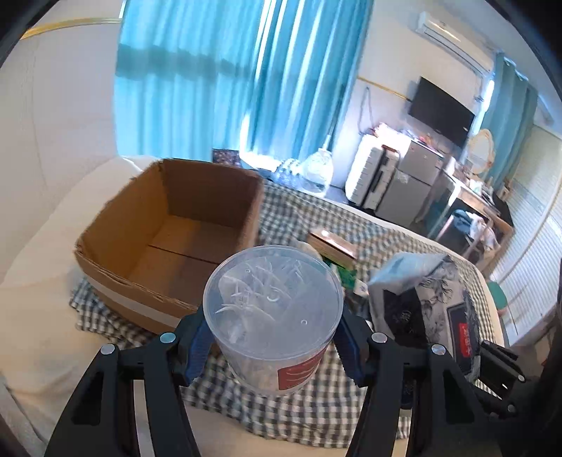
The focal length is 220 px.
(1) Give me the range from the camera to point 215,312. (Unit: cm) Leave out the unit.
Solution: 8.5
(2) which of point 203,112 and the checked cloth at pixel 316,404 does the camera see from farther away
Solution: point 203,112
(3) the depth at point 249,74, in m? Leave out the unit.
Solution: 1.555
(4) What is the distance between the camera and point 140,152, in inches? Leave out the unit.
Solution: 34.4
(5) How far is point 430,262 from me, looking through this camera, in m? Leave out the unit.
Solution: 0.120
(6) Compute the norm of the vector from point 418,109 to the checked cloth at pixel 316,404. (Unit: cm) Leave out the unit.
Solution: 221.1
